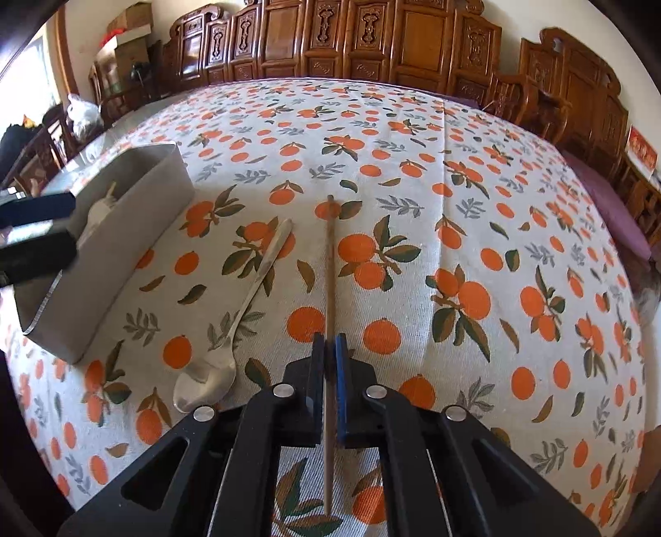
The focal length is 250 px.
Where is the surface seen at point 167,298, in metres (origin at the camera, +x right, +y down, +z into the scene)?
(-0.110, 0.014, 0.148)

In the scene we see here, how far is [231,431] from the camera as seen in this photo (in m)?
0.07

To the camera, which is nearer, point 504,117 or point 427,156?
point 427,156

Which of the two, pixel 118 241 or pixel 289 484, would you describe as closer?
pixel 289 484

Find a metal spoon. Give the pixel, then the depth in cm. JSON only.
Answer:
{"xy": [239, 314], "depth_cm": 14.2}

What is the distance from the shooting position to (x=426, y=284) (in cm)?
15.1

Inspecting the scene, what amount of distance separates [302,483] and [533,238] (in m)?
0.26

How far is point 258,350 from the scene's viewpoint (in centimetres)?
13.0

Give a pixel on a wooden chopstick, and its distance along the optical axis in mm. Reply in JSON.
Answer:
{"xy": [329, 269], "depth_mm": 159}

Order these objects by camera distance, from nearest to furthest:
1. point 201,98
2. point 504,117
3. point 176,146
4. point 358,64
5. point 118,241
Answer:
point 118,241 → point 176,146 → point 201,98 → point 504,117 → point 358,64

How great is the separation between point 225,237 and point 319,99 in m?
0.35

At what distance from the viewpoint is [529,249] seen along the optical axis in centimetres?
16.9

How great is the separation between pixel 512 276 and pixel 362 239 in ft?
0.39

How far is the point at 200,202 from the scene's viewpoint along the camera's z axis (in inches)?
8.04

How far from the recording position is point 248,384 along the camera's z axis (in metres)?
0.12

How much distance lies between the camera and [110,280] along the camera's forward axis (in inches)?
5.44

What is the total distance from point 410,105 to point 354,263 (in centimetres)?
38.8

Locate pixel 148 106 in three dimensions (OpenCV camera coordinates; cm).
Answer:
(-67.5, -64.3, 59.9)

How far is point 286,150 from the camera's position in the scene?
0.821ft
